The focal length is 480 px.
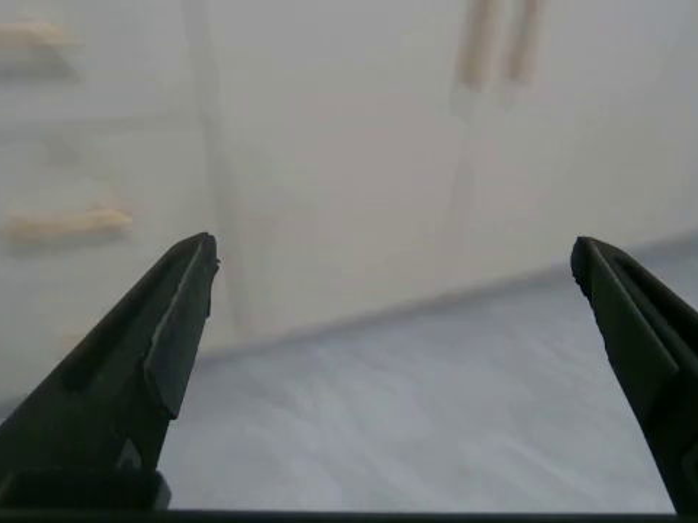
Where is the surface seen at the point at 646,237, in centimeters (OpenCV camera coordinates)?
(80.1, -6.5, 125.7)

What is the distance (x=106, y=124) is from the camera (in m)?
0.603

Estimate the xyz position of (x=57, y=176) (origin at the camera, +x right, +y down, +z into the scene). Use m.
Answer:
(-0.373, -0.109, 0.619)

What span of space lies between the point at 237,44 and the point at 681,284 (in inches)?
49.26

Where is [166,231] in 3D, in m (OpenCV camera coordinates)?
(-0.275, -0.045, 0.727)

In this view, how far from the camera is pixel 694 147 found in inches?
42.20

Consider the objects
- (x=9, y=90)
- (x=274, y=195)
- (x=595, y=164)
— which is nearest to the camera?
(x=9, y=90)

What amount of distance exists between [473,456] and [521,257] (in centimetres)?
48.7

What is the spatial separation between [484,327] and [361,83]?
0.644m

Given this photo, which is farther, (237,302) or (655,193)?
(655,193)

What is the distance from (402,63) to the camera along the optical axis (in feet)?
2.305

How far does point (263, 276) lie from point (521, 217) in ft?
1.866

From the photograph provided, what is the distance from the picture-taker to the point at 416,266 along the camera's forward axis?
3.319ft

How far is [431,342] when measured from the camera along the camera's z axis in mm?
1055

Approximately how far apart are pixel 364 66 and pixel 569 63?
37.4 centimetres

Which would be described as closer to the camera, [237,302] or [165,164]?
[165,164]

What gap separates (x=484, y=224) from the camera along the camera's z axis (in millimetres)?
1004

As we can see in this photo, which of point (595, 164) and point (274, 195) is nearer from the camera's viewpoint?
point (274, 195)

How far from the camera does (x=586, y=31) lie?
765mm

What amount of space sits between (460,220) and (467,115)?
23.2cm

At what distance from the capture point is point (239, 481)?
0.813 m

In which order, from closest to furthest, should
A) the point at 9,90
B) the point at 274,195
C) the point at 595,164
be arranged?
the point at 9,90
the point at 274,195
the point at 595,164

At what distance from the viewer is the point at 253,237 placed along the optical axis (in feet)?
2.620
